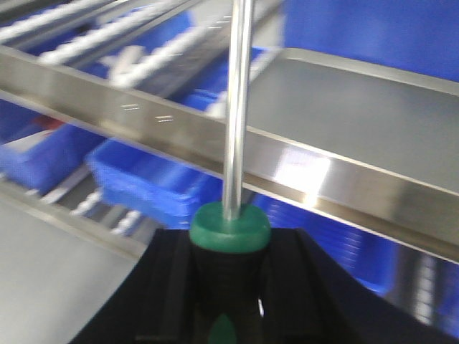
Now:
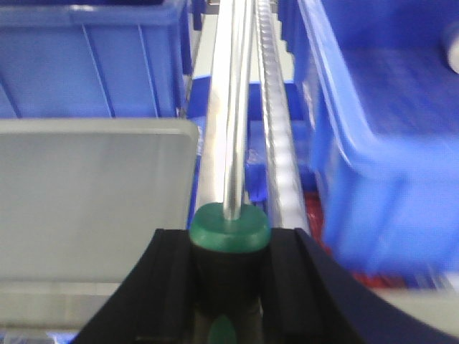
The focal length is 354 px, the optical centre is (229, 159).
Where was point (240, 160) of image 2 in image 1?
moved
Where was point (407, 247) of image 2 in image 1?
out of view
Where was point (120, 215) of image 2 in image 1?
[432, 139]
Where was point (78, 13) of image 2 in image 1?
out of view
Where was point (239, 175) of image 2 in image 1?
moved
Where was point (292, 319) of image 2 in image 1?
on the gripper
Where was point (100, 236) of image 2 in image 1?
[418, 149]
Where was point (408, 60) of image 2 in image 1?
out of view
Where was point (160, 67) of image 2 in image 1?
out of view
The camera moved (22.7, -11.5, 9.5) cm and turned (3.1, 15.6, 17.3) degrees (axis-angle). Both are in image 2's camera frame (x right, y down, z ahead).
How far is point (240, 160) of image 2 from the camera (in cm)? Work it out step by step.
Match in image 1: it moved, so can't triangulate
Depth by eye ≈ 11.6 cm
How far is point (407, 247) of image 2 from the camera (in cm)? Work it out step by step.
Match in image 1: out of view, so can't triangulate
Depth by eye ≈ 33.2 cm
